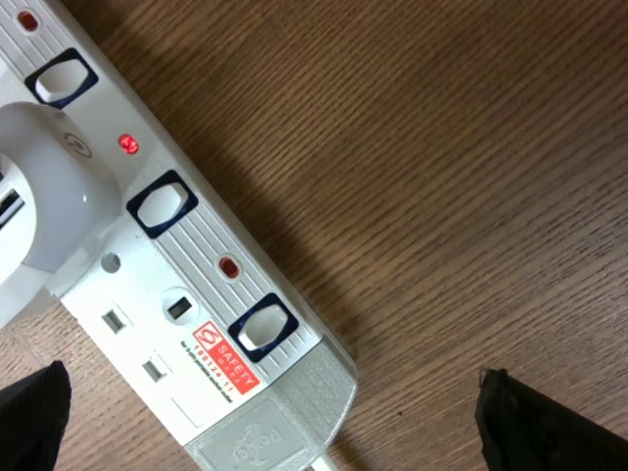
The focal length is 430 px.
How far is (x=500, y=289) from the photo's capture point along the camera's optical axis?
0.16 meters

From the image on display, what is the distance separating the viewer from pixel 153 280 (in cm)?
13.9

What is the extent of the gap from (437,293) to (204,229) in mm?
88

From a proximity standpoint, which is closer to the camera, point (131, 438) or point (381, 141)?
point (381, 141)

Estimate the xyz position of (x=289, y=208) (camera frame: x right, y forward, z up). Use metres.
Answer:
(-0.009, 0.159, 0.010)

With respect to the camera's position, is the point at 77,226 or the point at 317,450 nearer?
the point at 77,226

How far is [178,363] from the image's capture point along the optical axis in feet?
0.47

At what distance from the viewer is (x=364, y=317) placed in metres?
0.16

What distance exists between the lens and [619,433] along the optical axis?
0.542 feet

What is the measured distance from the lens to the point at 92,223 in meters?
0.12

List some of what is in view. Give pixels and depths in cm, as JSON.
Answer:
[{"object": "strip", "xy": [253, 406], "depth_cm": 14.4}, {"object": "small red light", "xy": [127, 143], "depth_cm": 13.8}]

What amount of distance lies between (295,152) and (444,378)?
0.335 ft

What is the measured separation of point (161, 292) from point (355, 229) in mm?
73

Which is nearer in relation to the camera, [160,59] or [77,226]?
[77,226]

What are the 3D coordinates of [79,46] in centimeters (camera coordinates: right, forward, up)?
(-8.0, 13.7, 6.4)

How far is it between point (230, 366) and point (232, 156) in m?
0.08

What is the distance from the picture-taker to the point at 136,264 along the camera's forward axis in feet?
0.46

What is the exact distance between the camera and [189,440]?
0.15 metres
